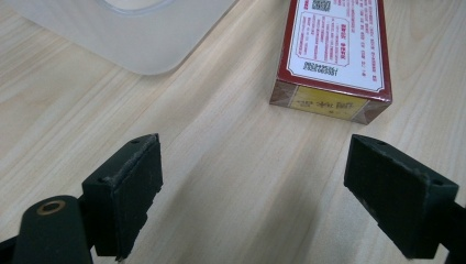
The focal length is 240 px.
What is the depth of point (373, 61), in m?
0.13
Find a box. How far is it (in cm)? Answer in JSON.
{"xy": [332, 83], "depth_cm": 11.9}
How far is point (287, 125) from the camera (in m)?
0.14
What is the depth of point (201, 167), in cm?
12.3
